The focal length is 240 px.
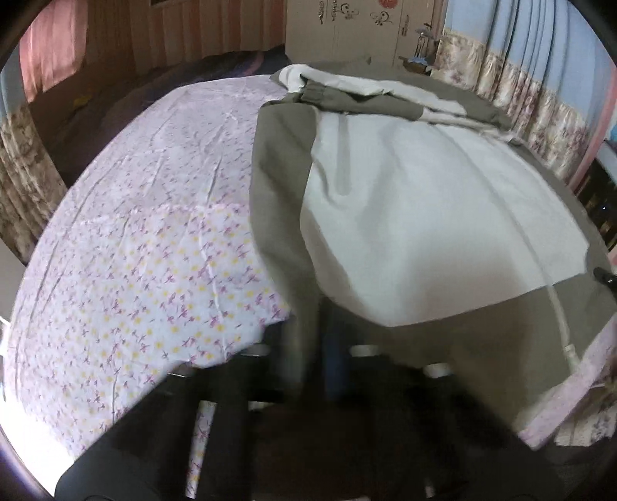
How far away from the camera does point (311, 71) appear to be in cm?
29.0

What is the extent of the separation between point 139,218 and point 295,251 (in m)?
0.137

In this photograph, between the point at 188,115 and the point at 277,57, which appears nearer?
the point at 188,115

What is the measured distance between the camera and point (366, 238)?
163mm

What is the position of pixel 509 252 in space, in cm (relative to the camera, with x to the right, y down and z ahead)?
(18.1, 0.5, 15.9)

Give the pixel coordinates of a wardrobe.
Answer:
[362, 34]

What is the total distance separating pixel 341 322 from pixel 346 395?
0.038 meters

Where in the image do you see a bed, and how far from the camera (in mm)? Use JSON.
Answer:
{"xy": [146, 215], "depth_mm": 163}

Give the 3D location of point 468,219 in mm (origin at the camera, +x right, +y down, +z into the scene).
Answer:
(146, -25, 181)

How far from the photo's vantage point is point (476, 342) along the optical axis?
110mm

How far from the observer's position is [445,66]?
1.617 feet

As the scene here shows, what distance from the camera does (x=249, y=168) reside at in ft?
0.679

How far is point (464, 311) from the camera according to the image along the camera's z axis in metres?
0.128

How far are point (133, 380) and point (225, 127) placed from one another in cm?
28.6

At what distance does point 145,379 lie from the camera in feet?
0.300

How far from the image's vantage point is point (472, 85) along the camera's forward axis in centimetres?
46.8

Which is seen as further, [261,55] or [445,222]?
[261,55]

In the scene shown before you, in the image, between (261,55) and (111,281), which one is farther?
(261,55)

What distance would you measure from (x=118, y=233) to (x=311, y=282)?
163 millimetres
